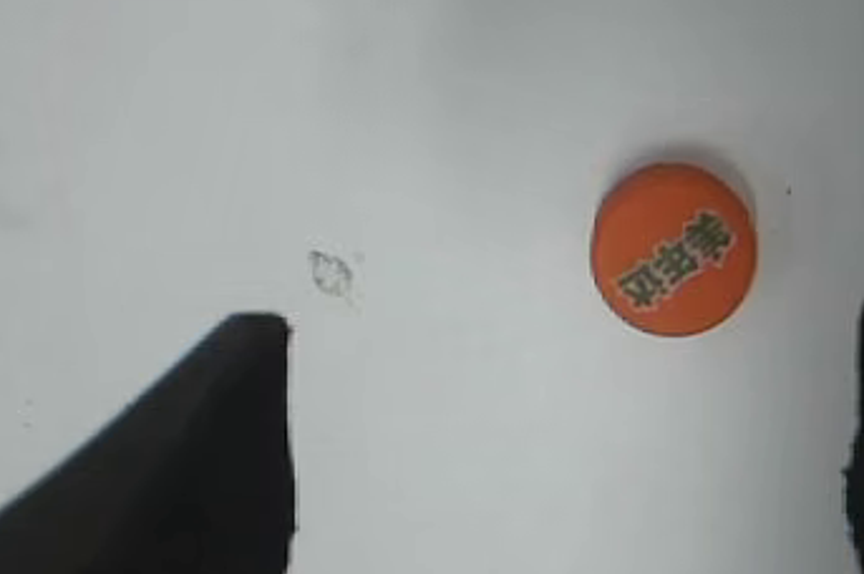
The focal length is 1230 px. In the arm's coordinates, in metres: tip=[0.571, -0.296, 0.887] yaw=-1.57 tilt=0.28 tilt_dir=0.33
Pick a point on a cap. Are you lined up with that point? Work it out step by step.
Cap: pixel (671, 242)
Spot straight below the gripper: (617, 204)
Gap right in the image ~ 0.010 m
Gap up in the image ~ -0.006 m
Image right, in the arm's axes = (cos(yaw), sin(yaw)) = (cos(-1.57), sin(-1.57)) = (0.001, -1.000)
Image up, in the arm's axes = (-sin(yaw), cos(yaw)) = (1.000, 0.001)
Move = gap right * image right + gap up * image up = 0.010 * (0.001, -1.000) + (-0.006) * (1.000, 0.001) = (-0.006, -0.010) m
Goal = tip + move = (0.571, -0.296) + (-0.006, -0.010) = (0.565, -0.306) m
Length of the move = sqrt((-0.006)**2 + (-0.010)**2) = 0.012 m
Lined up (within 0.02 m)? 0.012 < 0.02, so yes
